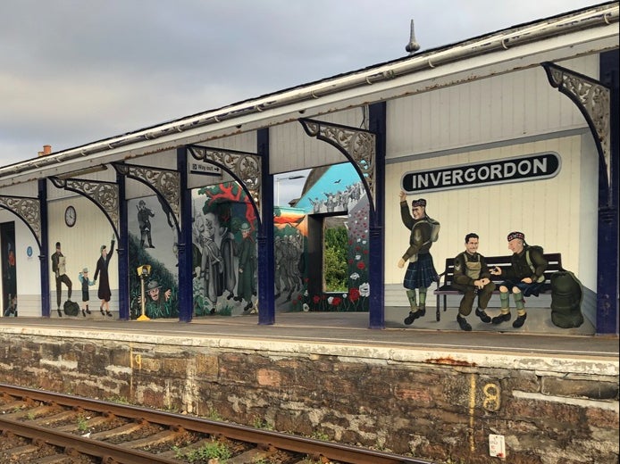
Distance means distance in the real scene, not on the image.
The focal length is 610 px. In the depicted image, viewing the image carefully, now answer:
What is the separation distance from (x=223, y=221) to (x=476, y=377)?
43.8 feet

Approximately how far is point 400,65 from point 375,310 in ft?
15.9

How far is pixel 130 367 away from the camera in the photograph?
9.80 metres

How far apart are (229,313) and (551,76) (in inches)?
518

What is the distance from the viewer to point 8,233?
21.1 m

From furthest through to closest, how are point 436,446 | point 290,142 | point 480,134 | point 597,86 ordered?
1. point 290,142
2. point 480,134
3. point 597,86
4. point 436,446

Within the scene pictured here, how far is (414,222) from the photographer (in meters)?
10.7

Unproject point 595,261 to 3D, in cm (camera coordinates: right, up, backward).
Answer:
(409, -43, -877)

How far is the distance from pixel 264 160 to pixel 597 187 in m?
6.85

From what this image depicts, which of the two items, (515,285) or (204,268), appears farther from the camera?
(204,268)

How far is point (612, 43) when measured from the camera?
6.54m

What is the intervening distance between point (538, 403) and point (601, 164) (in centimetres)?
419

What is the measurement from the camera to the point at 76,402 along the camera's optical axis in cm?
929

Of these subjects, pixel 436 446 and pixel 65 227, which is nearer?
pixel 436 446

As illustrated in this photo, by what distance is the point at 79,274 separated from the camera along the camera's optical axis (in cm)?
1845

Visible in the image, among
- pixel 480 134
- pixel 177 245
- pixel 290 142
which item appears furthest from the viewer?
pixel 177 245

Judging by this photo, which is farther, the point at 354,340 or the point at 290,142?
the point at 290,142

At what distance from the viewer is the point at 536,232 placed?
9.34 m

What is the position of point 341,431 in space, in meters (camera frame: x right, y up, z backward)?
(0.38, -2.36, -7.24)

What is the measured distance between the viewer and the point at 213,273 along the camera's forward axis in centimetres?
1831

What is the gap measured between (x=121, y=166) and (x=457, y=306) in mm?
8288

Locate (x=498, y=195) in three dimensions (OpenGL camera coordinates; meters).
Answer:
(2.99, 0.57, -9.72)

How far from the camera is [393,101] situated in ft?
35.9
